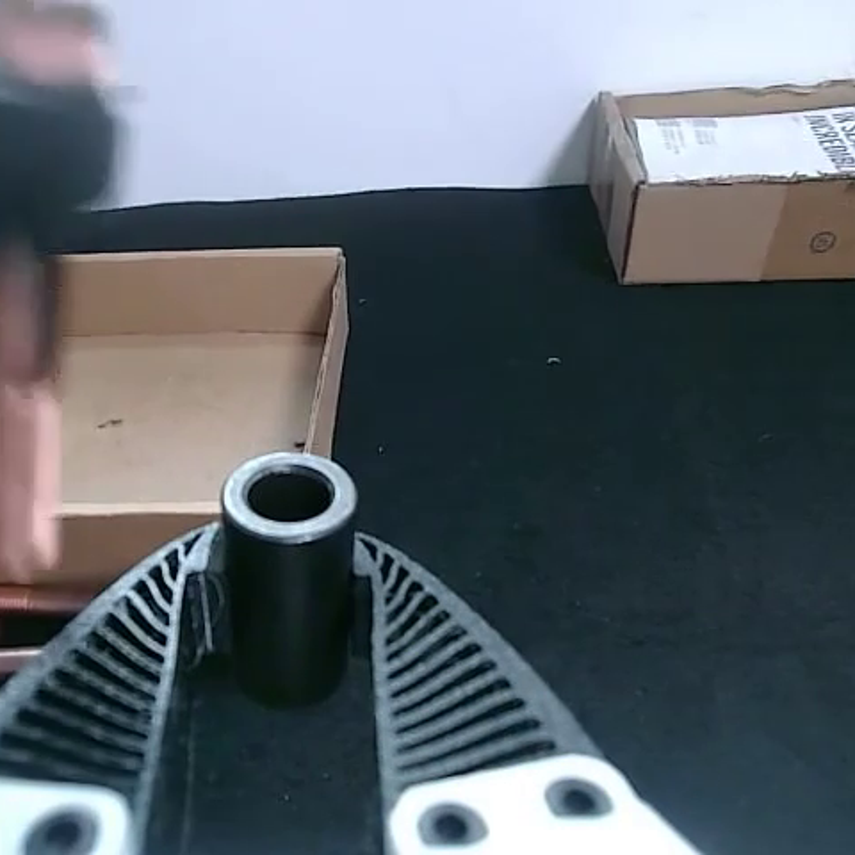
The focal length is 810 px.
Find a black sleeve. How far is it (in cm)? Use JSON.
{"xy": [287, 574], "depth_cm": 11.2}
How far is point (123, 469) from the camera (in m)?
0.329
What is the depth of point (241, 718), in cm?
24.0
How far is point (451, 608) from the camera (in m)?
0.108
